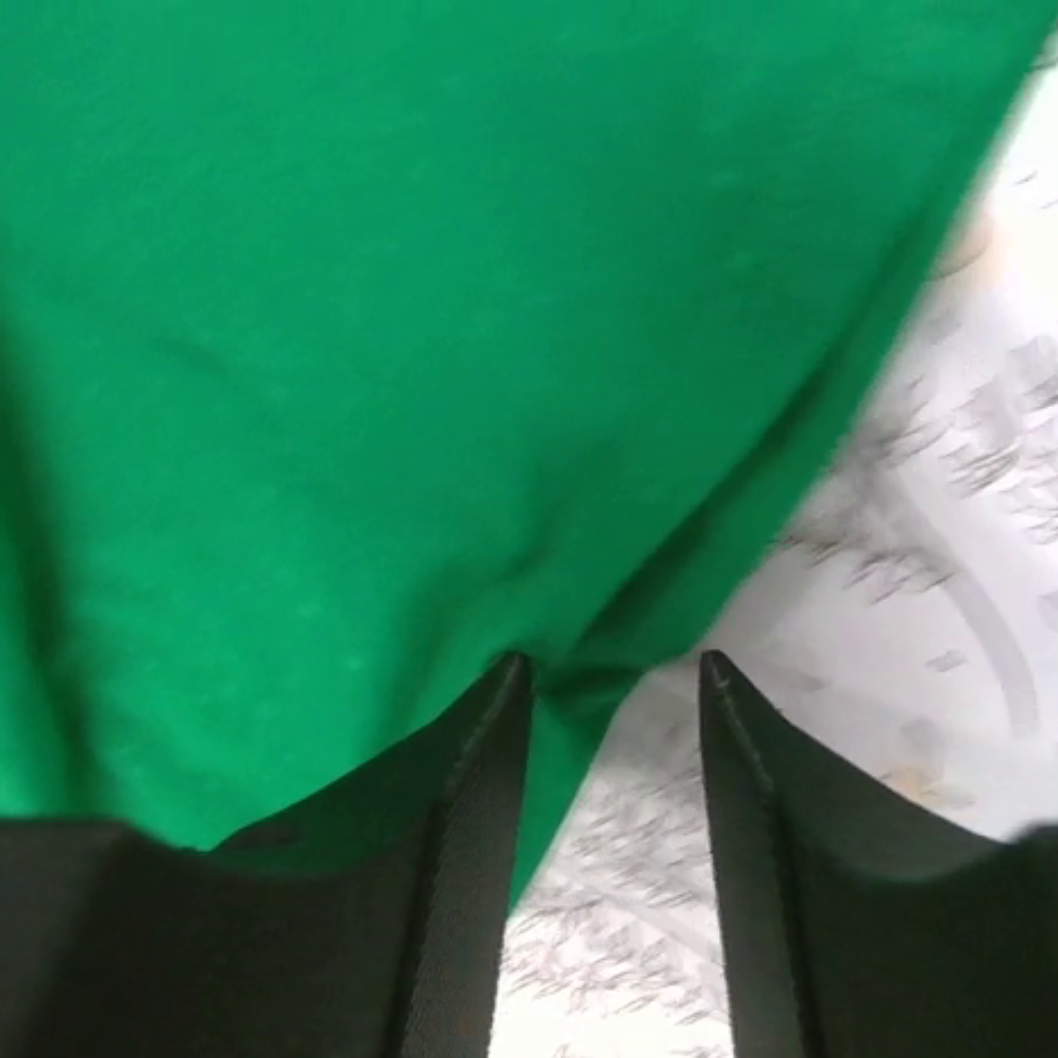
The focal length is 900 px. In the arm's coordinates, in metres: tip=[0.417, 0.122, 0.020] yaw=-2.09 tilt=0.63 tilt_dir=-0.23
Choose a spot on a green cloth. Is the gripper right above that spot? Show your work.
Green cloth: pixel (355, 350)
Where the gripper would land: (612, 669)
Gap right in the picture ≈ -0.040 m
Gap up in the picture ≈ 0.052 m
Picture right, in the arm's axes = (cos(yaw), sin(yaw)) = (cos(-2.09), sin(-2.09)) = (-0.496, -0.868)
Picture up, in the arm's axes = (-sin(yaw), cos(yaw)) = (0.868, -0.496)
Move = gap right × picture right + gap up × picture up = -0.040 × (-0.496, -0.868) + 0.052 × (0.868, -0.496) = (0.065, 0.009) m
Goal = tip + move = (0.417, 0.122) + (0.065, 0.009) = (0.482, 0.131) m
Distance to move = √(0.065² + 0.009²) = 0.066 m
Lined up (within 0.02 m)? 0.066 ≥ 0.02, so no
